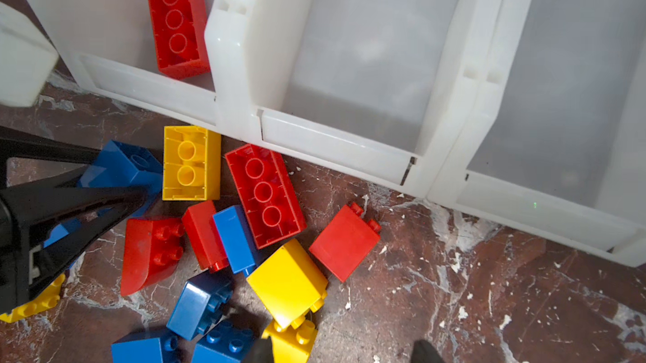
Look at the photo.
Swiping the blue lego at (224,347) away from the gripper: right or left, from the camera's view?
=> left
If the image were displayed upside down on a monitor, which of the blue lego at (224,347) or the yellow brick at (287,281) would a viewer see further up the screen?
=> the blue lego
